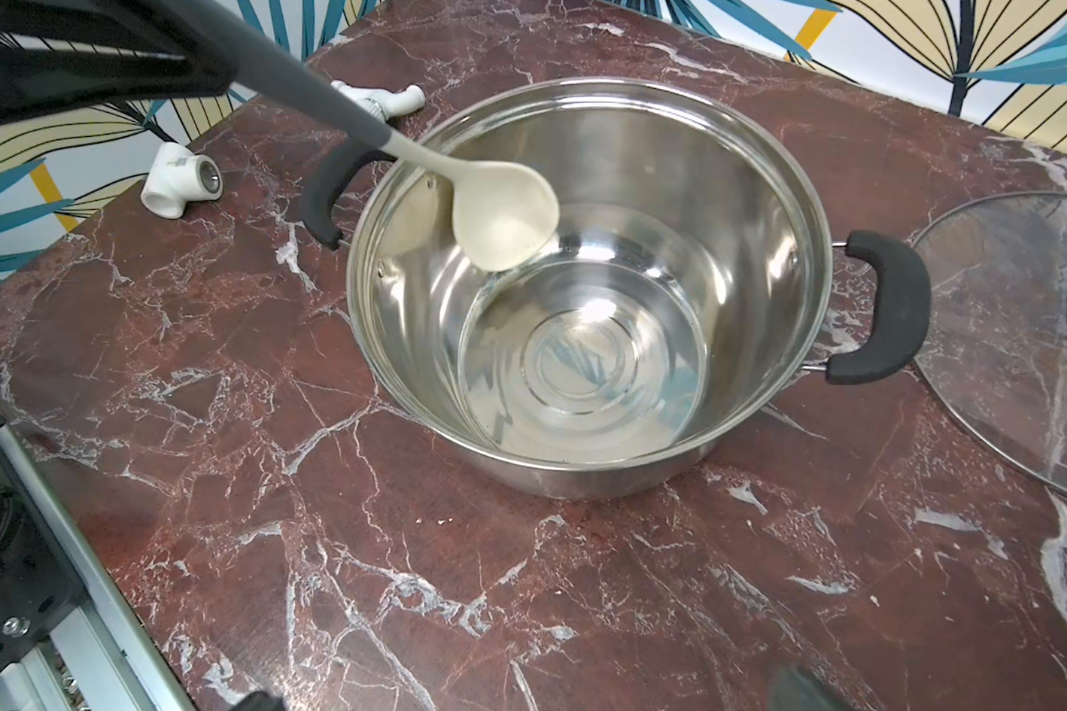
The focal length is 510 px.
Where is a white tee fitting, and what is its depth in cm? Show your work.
Location: (183, 177)
Opposite edges: (169, 218), (197, 155)
Apparent span = sqrt((197 - 169)**2 + (218 - 155)**2) = 69 px
Real span ~ 6.5 cm
Distance = focal length * real span / apparent span = 510 * 6.5 / 69 = 48.0 cm
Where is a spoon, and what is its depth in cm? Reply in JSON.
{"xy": [504, 199], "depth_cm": 36.1}
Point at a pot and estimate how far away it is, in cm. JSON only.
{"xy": [585, 366], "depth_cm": 37.9}
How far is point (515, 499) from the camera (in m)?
0.34
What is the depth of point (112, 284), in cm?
47.3
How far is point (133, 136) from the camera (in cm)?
56.9
